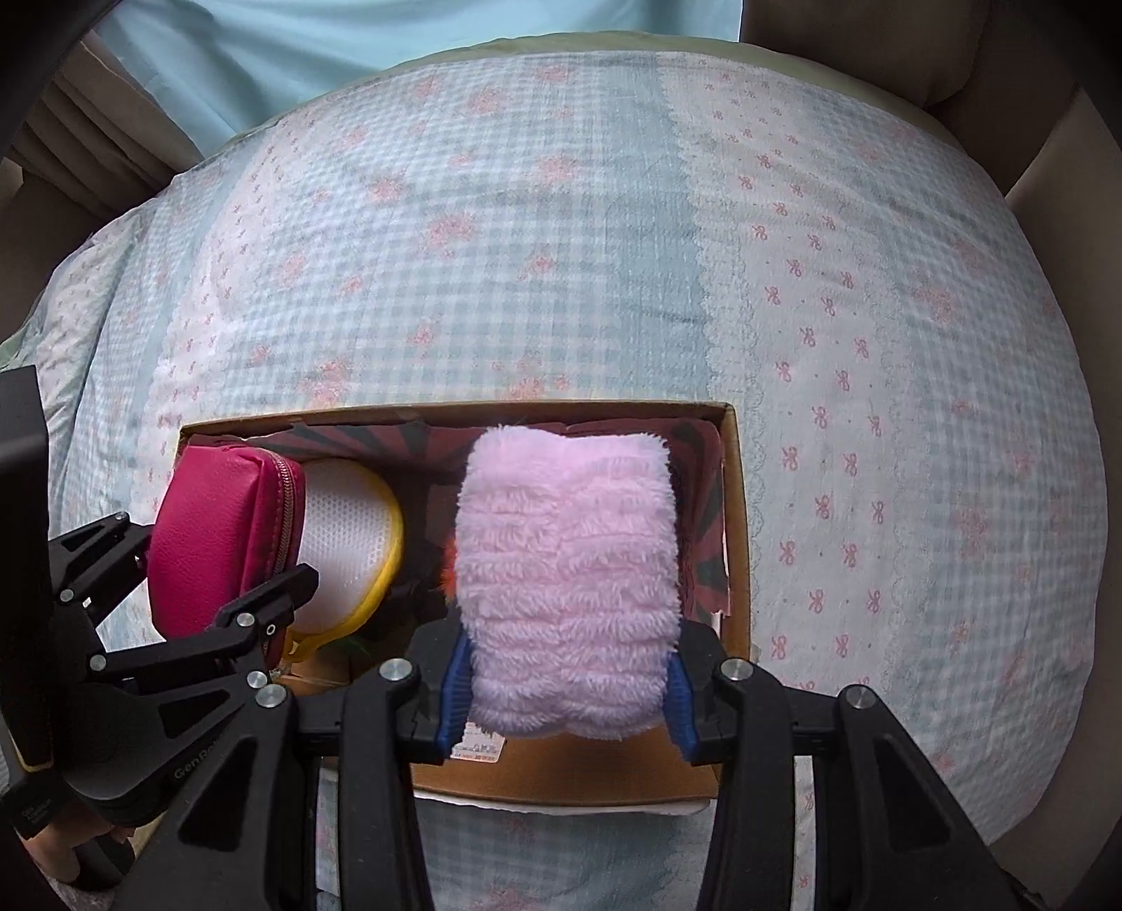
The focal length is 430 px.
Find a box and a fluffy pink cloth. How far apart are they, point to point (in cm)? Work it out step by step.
Box: at (562, 770), depth ≈ 15.9 cm
Fluffy pink cloth: at (566, 545), depth ≈ 8.5 cm
Difference across the image ≈ 11.5 cm
Depth difference = 15.9 - 8.5 = 7.4 cm
Total distance = √(difference across the image² + depth difference²) = √(11.5² + 7.4²) = 13.7 cm
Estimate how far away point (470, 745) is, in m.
0.178
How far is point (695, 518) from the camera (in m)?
0.214
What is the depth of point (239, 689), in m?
0.082
